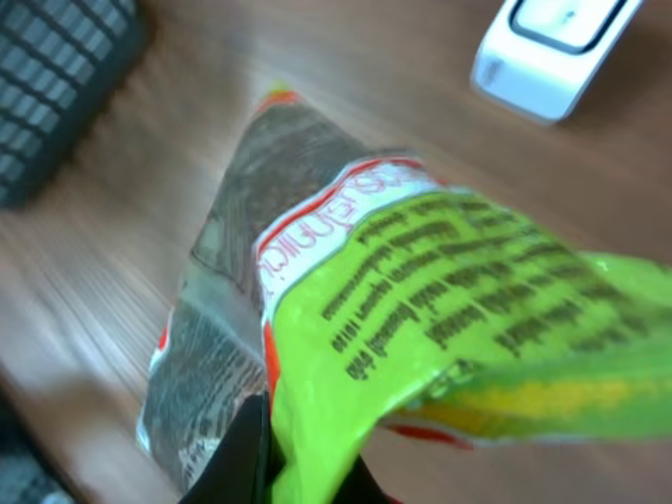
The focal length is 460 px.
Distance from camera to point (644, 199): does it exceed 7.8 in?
yes

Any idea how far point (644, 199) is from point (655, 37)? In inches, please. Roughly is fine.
About 6 in.

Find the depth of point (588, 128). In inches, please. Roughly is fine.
About 17 in.

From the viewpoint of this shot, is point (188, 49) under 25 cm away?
no

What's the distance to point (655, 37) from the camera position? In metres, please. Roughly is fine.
Its depth is about 0.43 m.

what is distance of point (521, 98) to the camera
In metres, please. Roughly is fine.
Approximately 0.41 m.

